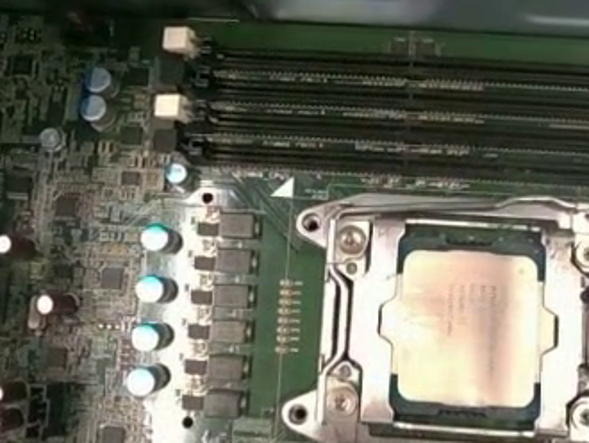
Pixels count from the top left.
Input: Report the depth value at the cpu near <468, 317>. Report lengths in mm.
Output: 200
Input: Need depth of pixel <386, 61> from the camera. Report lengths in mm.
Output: 217
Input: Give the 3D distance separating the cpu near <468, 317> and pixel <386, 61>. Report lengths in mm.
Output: 82
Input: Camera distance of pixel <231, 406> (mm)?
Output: 207
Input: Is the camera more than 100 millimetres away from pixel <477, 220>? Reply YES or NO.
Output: YES
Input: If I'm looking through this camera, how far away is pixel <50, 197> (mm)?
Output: 228
